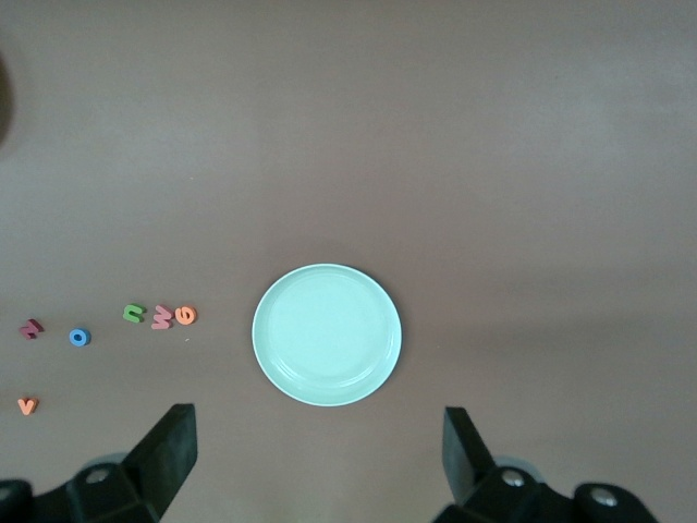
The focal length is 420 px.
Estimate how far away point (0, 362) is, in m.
0.61
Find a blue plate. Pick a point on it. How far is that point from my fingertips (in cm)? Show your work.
Where the fingertips would meet: pixel (323, 416), depth ≈ 16.4 cm
Blue plate: pixel (325, 327), depth ≈ 57.8 cm
Forward = object depth − fingertip depth = 57.8 − 16.4 = 41.4 cm
Right of the fingertips ≈ -2.5 cm
Down from the fingertips ≈ 2.8 cm
Total distance = √(forward² + right² + down²) = √(41.4² + (-2.5)² + 2.8²) = 41.6 cm
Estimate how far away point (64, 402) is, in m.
0.62
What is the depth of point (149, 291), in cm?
58.3
